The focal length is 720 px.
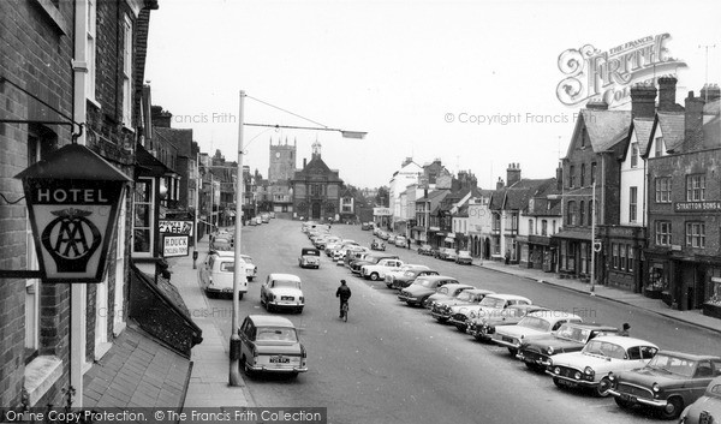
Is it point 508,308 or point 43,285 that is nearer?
point 43,285

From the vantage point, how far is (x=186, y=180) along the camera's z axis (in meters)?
67.8

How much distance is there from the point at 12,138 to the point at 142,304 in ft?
31.6

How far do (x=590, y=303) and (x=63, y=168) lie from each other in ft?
123

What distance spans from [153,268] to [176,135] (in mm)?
55922

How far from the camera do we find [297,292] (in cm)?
3027

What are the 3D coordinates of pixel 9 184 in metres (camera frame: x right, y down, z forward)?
(-2.55, -0.20, 5.26)

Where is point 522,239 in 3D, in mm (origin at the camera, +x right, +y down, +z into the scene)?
(14642, 2504, 65625)

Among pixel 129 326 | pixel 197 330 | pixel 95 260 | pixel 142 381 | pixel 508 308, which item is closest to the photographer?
pixel 95 260

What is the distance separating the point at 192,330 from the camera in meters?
16.0

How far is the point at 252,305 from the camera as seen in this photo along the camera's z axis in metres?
31.8

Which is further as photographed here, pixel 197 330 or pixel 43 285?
pixel 197 330

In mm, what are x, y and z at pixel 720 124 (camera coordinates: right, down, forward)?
(18677, -4552, 37594)

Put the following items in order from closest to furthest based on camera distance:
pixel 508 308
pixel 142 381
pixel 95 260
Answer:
pixel 95 260
pixel 142 381
pixel 508 308

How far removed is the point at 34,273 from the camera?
476cm

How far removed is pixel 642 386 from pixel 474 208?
62.7 metres

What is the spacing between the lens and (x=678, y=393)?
15883mm

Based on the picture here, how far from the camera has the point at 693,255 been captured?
36.5 m

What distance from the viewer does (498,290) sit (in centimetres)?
4288

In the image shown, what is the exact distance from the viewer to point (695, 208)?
122ft

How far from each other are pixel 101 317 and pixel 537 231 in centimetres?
5662

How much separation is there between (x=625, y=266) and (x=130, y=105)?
1584 inches

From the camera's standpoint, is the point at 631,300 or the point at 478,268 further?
the point at 478,268
